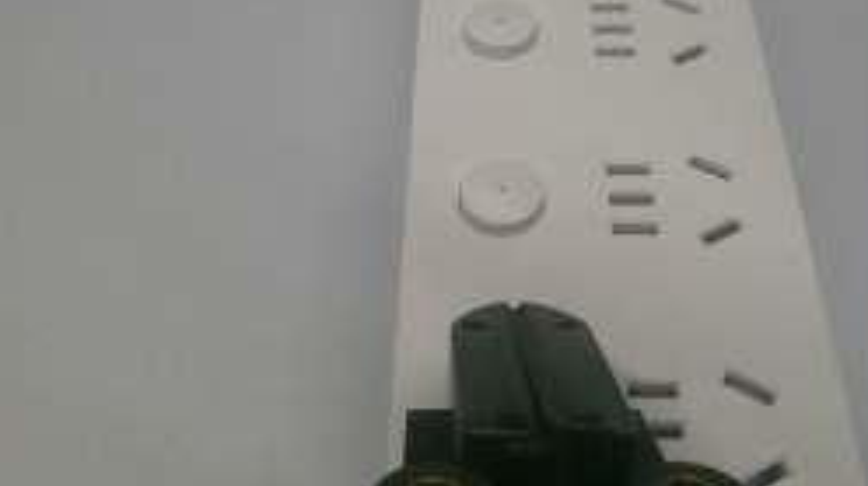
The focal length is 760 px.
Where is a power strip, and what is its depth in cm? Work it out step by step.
Position in the image: (603, 208)
Opposite edges: (404, 260), (810, 260)
Span in pixels = 810 − 404 = 406 px
True span ≈ 6.7 cm
Distance from the camera = focal length × true span ÷ span in pixels = 760 × 6.7 ÷ 406 = 12.5 cm
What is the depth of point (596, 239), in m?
0.129
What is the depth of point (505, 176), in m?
0.135
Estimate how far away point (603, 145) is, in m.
0.140
